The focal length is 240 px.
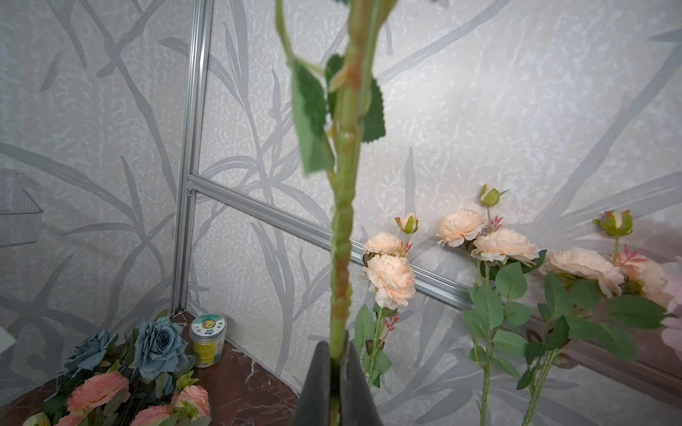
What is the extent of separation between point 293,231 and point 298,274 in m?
0.12

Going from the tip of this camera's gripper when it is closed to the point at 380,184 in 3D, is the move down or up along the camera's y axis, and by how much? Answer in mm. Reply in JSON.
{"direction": "up", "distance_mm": 108}

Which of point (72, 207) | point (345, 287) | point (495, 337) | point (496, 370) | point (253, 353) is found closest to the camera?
point (345, 287)

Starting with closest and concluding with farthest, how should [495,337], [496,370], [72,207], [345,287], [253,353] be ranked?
[345,287] < [495,337] < [496,370] < [72,207] < [253,353]

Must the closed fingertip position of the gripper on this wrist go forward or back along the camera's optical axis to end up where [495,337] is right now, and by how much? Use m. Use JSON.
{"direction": "forward", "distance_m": 0.225}

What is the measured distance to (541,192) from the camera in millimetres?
377

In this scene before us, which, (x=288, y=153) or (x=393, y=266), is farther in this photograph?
(x=288, y=153)

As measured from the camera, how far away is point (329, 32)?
482 mm

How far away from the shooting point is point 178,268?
72.0cm

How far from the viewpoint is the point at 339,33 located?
47.4 centimetres

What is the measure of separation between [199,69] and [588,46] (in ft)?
2.49

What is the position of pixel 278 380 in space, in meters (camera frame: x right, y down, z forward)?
(-0.140, 0.394, 0.613)

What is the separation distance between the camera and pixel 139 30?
507 millimetres

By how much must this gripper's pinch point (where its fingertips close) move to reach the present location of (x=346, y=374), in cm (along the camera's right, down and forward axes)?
(0.3, -0.4, -2.0)

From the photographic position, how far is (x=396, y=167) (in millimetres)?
463

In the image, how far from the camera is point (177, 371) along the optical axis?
0.52 m

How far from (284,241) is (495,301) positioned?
17.27 inches

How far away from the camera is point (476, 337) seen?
1.145 ft

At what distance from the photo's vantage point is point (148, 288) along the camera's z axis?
68.6cm

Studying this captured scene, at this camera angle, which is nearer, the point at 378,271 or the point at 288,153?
the point at 378,271

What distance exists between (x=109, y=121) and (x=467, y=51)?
2.329ft

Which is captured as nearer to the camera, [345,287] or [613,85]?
[345,287]

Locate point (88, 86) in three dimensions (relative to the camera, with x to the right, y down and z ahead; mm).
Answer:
(-478, -235, 468)

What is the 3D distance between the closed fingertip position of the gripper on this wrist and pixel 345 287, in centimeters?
3.4

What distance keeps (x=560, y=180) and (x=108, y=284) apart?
96.0 cm

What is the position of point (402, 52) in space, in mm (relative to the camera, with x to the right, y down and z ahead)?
(126, -274, 431)

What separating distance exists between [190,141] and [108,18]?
10.05 inches
